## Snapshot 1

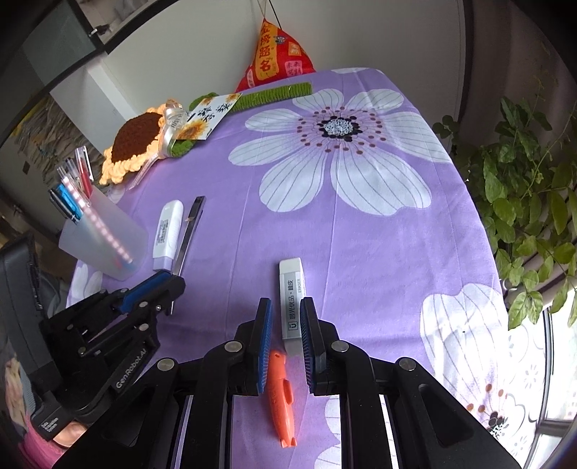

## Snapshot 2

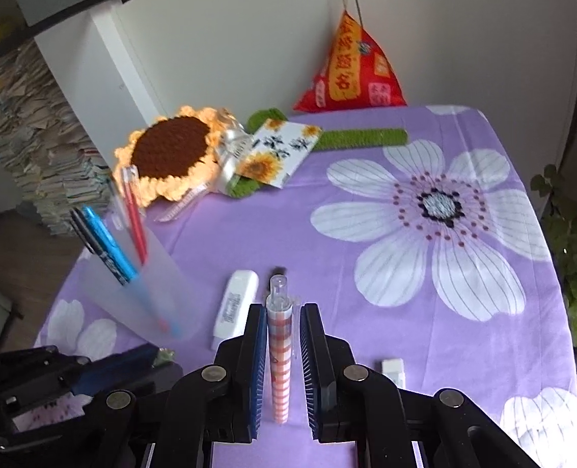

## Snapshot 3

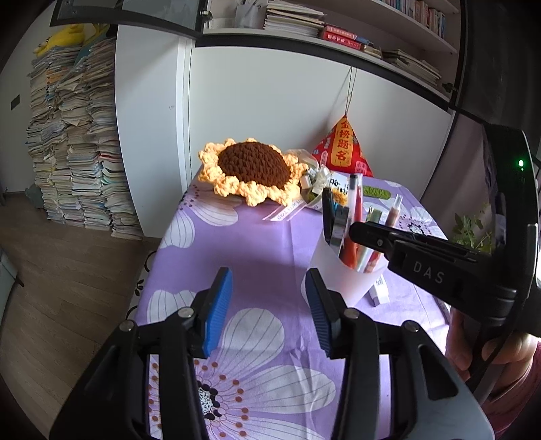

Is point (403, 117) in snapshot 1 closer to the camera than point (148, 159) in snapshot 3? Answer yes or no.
yes

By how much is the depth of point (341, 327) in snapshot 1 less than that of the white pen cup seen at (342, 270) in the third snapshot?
0.042 m

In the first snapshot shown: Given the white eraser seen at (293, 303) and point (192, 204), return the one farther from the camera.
point (192, 204)

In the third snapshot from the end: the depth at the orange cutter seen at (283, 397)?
approximately 0.112 m

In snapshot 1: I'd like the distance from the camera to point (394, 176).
approximately 0.171 m

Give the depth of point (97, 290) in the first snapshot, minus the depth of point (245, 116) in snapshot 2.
-0.497 m

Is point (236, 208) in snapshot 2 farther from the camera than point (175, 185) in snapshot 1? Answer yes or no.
yes

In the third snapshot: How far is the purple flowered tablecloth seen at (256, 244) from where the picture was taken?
approximately 0.290 m

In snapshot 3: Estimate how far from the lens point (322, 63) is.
approximately 0.487 m

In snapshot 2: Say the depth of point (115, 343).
approximately 0.275 m

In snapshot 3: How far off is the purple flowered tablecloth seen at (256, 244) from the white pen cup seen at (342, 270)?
approximately 0.144 m

